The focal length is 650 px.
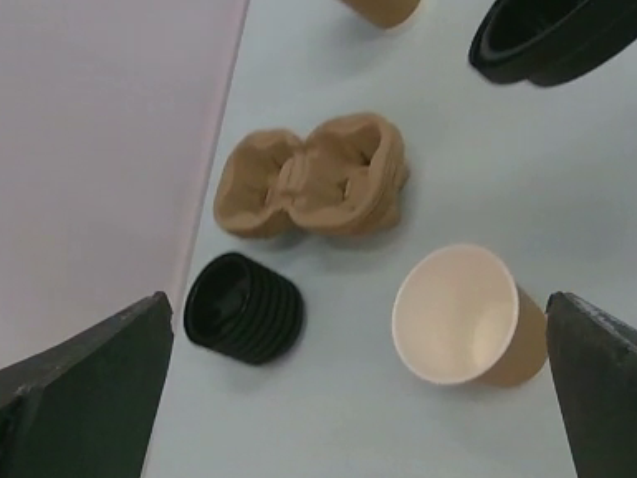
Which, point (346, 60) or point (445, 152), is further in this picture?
point (346, 60)

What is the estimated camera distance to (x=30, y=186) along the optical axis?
65.6cm

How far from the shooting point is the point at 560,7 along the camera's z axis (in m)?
0.23

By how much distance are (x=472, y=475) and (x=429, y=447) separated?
4.0 cm

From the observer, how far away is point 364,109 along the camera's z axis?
64.7 centimetres

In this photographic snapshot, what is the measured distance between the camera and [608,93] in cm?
47.2

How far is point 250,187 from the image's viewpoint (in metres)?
0.66

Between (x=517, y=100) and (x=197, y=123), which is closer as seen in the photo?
(x=517, y=100)

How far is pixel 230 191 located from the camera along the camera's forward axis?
2.137 feet

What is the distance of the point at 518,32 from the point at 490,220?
0.28 meters

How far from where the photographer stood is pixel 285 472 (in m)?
0.55

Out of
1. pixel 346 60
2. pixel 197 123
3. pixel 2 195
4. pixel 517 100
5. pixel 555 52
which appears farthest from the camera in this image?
pixel 197 123

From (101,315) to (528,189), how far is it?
1.496 feet

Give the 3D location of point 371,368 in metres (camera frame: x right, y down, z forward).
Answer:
(0.044, 0.106, 0.529)

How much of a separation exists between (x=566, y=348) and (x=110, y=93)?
69.0 cm

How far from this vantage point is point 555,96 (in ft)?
1.65

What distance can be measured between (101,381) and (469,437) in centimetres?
38.4

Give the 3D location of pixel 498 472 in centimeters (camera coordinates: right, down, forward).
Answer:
(12.2, 15.8, 42.7)

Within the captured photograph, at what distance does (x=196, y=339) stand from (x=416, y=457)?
21.5 cm

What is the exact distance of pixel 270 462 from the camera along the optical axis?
56.7cm

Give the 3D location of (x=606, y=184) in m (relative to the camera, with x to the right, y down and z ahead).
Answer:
(0.206, -0.039, 0.447)

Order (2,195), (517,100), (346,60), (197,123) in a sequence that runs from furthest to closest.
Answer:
(197,123) > (346,60) > (2,195) > (517,100)

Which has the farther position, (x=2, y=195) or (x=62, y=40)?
(x=62, y=40)
